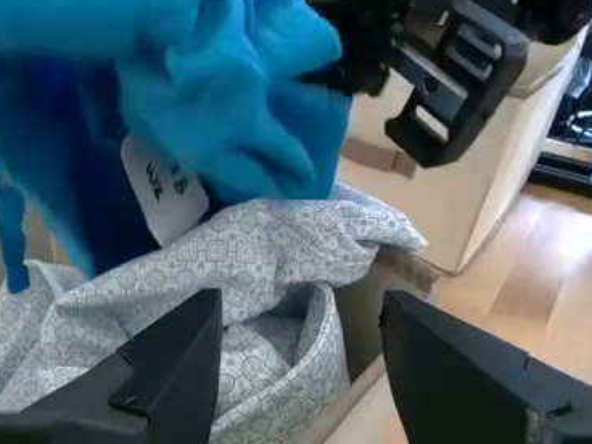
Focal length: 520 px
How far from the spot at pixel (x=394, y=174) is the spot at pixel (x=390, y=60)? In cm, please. about 34.8 centimetres
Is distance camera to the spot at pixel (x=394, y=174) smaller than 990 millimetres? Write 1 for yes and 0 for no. 1
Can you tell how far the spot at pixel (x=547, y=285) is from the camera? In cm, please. about 57.1 centimetres
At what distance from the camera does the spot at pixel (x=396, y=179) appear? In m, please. about 0.548 metres
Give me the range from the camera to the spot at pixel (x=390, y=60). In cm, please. about 20.6 centimetres
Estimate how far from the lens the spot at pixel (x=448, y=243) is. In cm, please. about 55.5 centimetres
